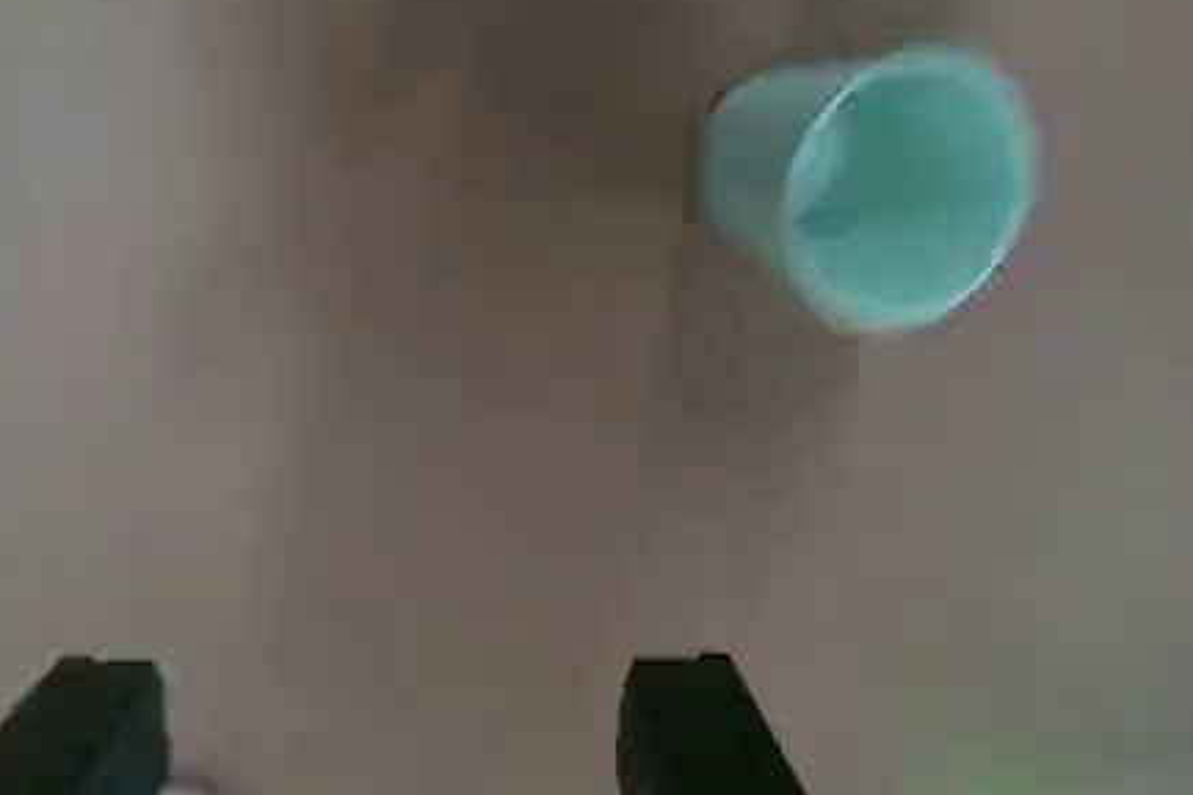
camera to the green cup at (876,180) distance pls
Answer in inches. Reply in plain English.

From the lens, the green cup at (876,180) is about 13.8 in away.

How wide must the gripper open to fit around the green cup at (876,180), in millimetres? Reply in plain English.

The width of the green cup at (876,180) is 98 mm.

